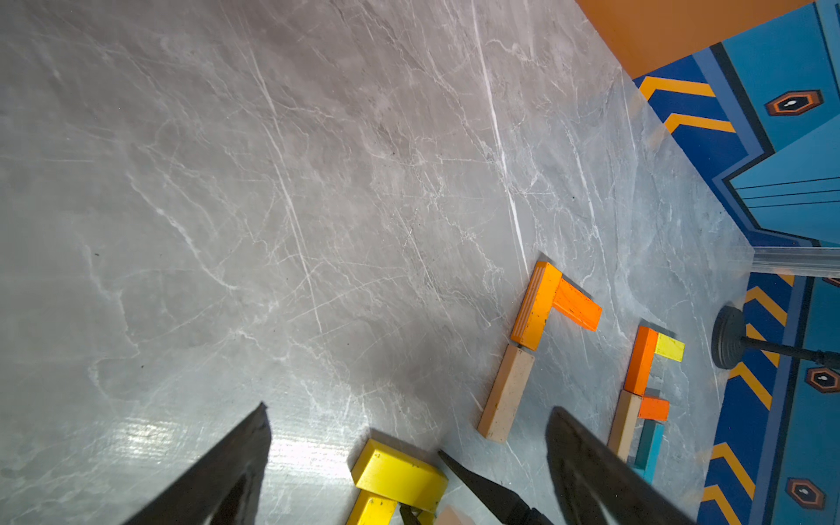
To get my fingers lined up with the yellow block at (386, 473), which way and how far do I move sideways?
Answer: left by 0.020 m
What's the depth of the yellow block at (386, 473) in this frame?
a. 0.135 m
b. 0.044 m
c. 0.239 m
d. 0.077 m
Answer: c.
In this image, how far are the gripper's fingertips from the tan block at (517, 362)?
a. 0.238 m
b. 0.068 m
c. 0.157 m
d. 0.103 m
Answer: a.
How far is the yellow block at (386, 473) displaced vertically from the end effector's aim, in the end effector frame?
a. up by 0.165 m
b. down by 0.165 m
Answer: b.
